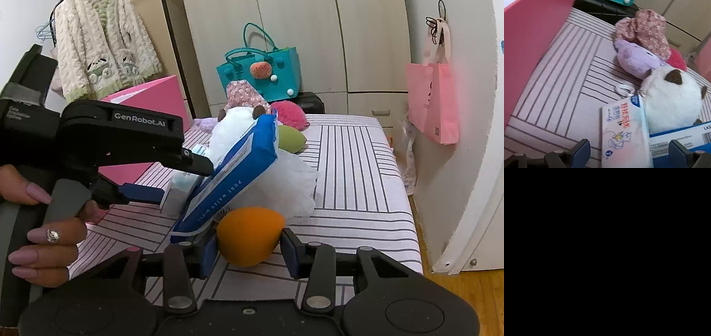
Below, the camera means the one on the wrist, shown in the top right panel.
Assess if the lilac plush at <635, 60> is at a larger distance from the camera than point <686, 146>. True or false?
true

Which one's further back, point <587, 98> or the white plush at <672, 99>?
point <587, 98>

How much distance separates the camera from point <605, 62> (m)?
0.253 m

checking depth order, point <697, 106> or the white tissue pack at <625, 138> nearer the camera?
the white tissue pack at <625, 138>

